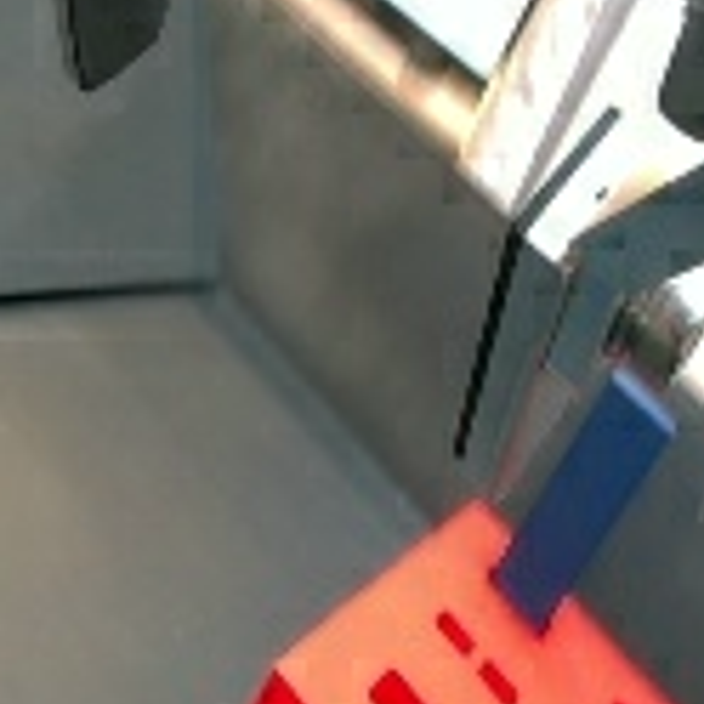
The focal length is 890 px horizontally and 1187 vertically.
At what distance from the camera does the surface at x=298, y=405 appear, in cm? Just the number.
58.5
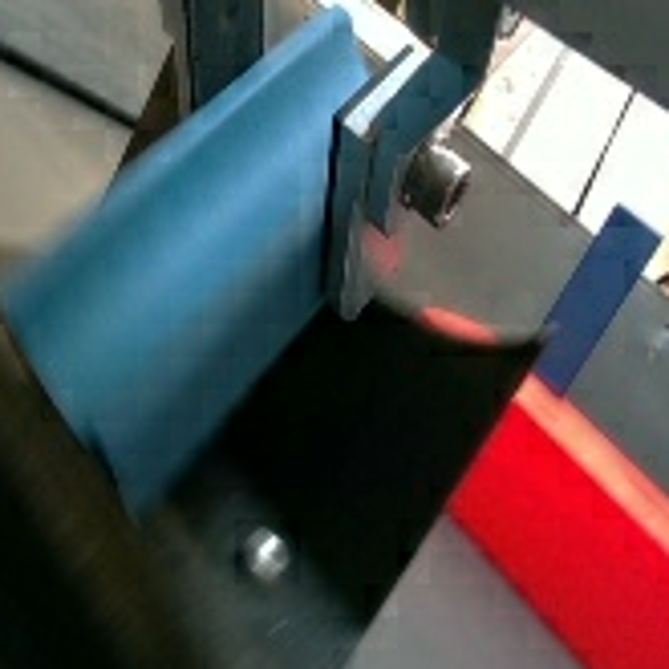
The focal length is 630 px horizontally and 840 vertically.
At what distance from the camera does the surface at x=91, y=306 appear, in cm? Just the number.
10.7
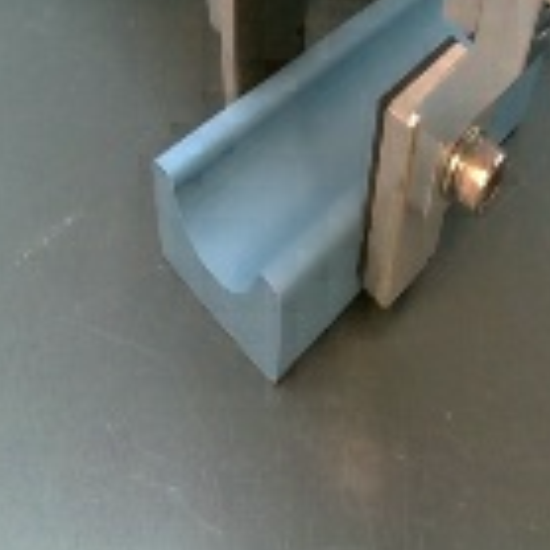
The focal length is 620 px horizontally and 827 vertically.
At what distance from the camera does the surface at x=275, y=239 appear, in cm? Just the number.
13.0
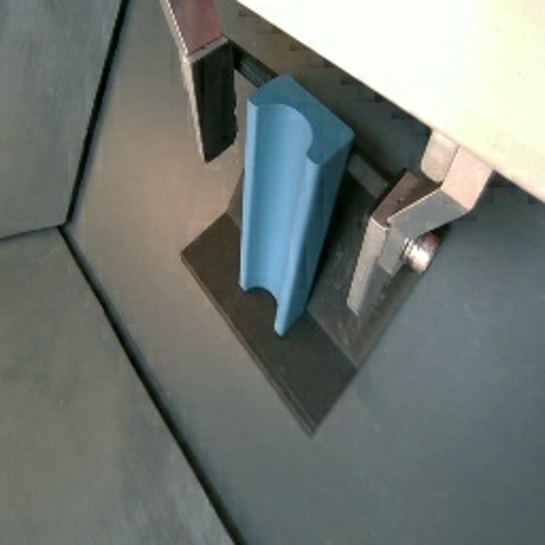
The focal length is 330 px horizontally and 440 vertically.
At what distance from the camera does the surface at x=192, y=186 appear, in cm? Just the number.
25.9
